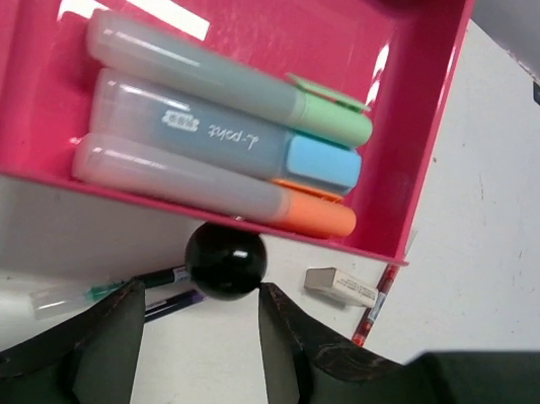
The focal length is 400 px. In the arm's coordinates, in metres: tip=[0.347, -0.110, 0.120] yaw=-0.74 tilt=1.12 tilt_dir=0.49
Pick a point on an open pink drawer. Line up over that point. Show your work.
Open pink drawer: at (425, 151)
Going straight down, the gripper lands at: (200, 290)
Offset right in the image ≈ 0.083 m
Offset up in the image ≈ 0.058 m
Image right, in the arm's axes = (cos(yaw), sin(yaw)) = (cos(-0.74), sin(-0.74)) = (0.738, -0.674)
Image up, in the arm's axes = (-sin(yaw), cos(yaw)) = (0.674, 0.738)
Move = offset right · image right + offset up · image up = 0.083 · (0.738, -0.674) + 0.058 · (0.674, 0.738) = (0.100, -0.013) m
Goal = tip + move = (0.347, -0.110) + (0.100, -0.013) = (0.447, -0.123) m
Length of the move = √(0.100² + (-0.013)²) = 0.101 m
Lined up to begin with (within 0.02 m)? 0.101 ≥ 0.02, so no
